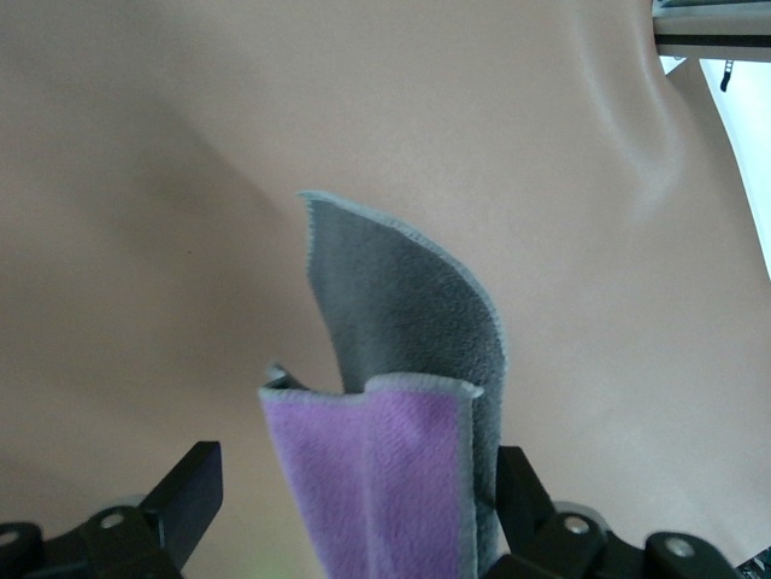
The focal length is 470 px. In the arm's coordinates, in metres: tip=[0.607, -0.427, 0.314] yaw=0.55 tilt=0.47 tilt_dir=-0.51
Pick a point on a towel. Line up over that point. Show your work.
Towel: at (389, 458)
Where the gripper would land: (357, 462)
Gap right in the image ≈ 0.010 m
Gap up in the image ≈ 0.005 m
Image right, in the arm's axes = (cos(yaw), sin(yaw)) = (cos(0.55), sin(0.55)) = (0.853, 0.523)
Image up, in the arm's axes = (-sin(yaw), cos(yaw)) = (-0.523, 0.853)
Move = gap right × image right + gap up × image up = 0.010 × (0.853, 0.523) + 0.005 × (-0.523, 0.853) = (0.006, 0.009) m
New position = tip + move = (0.607, -0.427) + (0.006, 0.009) = (0.613, -0.418) m
Distance to move = √(0.006² + 0.009²) = 0.011 m
Lined up before the move (within 0.02 m)? 0.011 < 0.02, so yes
